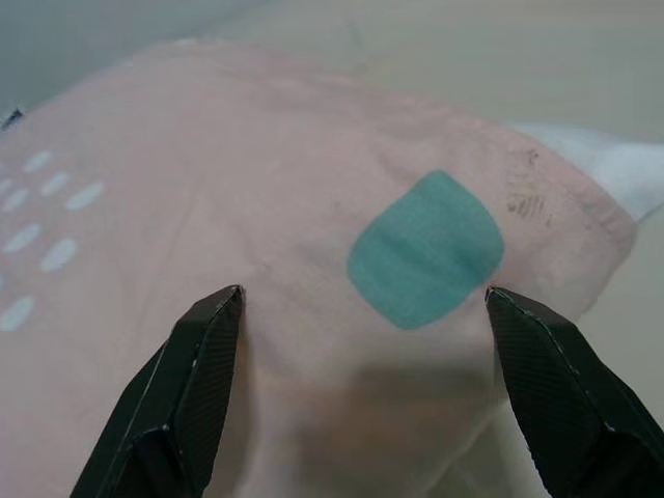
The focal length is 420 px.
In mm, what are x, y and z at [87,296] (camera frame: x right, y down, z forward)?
(-76, 16, 131)

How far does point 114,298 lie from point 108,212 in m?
0.041

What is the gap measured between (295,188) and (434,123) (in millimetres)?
52

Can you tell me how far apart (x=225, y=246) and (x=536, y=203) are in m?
0.090

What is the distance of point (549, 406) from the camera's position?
81 millimetres

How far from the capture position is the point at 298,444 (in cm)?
10.1

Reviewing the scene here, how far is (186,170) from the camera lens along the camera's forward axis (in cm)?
14.8

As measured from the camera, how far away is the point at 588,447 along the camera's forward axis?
7.0 centimetres

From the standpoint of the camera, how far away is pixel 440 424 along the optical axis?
0.103m

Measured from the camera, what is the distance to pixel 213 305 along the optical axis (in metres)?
0.095

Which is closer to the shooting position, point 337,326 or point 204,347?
point 204,347

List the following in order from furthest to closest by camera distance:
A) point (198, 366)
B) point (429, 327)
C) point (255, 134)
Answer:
point (255, 134)
point (429, 327)
point (198, 366)

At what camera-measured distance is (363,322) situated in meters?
0.109

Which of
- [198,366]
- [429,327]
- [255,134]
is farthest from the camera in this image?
[255,134]

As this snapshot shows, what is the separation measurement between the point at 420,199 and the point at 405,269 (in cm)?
2.1

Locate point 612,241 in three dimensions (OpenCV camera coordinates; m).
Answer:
(0.079, -0.001, 0.118)

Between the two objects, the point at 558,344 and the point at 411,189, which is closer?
the point at 558,344

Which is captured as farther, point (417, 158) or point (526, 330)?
point (417, 158)

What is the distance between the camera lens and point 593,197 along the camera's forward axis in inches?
4.74

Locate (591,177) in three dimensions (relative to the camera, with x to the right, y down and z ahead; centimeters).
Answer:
(8.2, -2.1, 13.2)

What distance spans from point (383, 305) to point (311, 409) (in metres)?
0.031

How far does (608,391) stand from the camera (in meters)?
0.072

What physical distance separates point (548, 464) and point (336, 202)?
79 millimetres
